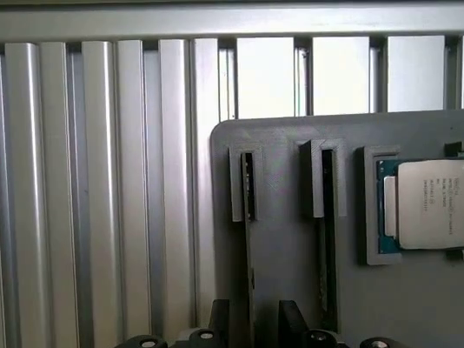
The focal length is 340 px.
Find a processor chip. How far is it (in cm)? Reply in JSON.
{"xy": [437, 189], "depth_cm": 16.1}
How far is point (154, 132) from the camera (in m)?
0.182
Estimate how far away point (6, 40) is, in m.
0.178
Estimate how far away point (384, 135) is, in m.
0.174
